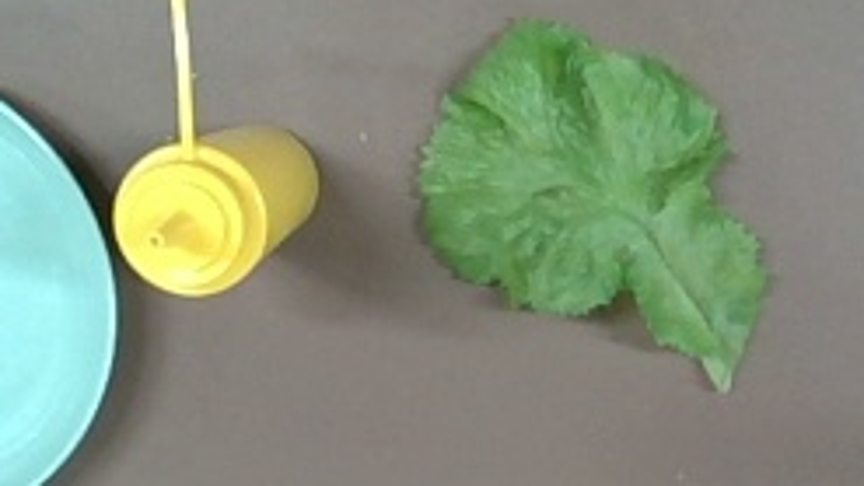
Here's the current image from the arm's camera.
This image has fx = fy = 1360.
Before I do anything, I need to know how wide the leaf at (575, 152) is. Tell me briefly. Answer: 0.138 m or so.
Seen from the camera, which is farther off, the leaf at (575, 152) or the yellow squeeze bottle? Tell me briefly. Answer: The farther one is the leaf.
